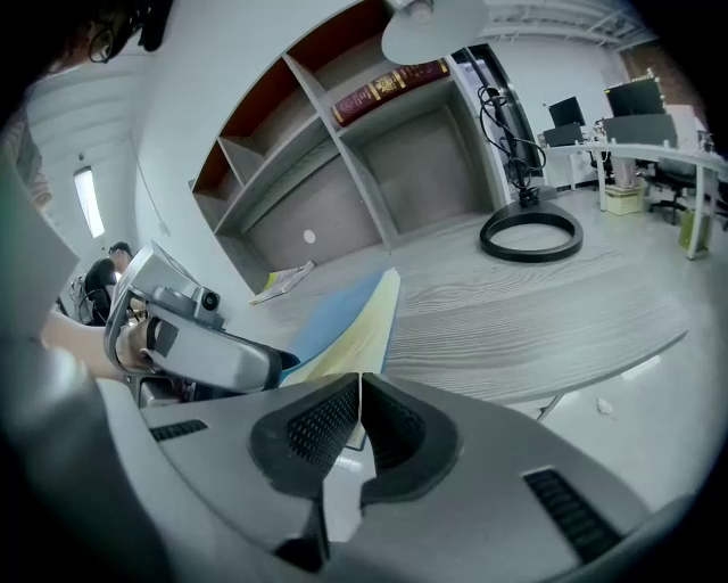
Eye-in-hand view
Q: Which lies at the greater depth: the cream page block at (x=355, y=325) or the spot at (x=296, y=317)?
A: spot at (x=296, y=317)
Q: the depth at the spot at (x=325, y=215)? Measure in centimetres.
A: 54
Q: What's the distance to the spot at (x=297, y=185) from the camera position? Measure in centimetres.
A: 50
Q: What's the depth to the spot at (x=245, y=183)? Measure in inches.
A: 16
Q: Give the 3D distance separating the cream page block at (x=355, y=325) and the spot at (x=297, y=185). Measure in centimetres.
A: 53
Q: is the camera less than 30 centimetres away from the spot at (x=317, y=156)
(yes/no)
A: No
